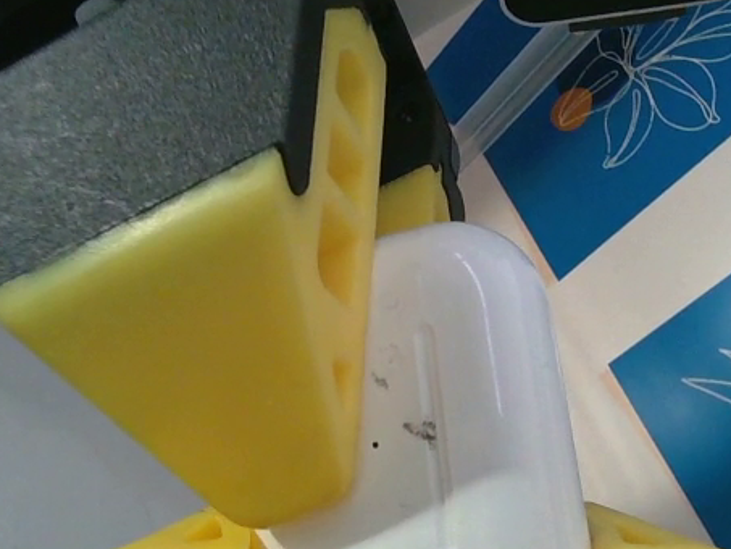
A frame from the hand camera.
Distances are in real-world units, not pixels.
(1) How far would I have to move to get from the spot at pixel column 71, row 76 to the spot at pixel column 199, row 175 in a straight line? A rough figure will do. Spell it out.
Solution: One inch
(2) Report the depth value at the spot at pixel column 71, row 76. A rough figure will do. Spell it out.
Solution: Three inches
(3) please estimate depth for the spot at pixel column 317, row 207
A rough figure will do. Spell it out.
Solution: Three inches
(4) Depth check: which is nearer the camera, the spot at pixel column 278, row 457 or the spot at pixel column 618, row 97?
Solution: The spot at pixel column 278, row 457
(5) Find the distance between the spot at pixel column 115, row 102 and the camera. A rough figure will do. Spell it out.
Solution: Three inches
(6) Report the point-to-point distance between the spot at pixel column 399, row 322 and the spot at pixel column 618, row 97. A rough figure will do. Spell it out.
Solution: Thirty-one inches
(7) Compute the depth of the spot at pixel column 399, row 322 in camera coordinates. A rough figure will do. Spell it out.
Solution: Three inches
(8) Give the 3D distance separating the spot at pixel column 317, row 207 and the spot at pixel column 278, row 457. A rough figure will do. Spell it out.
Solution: One inch
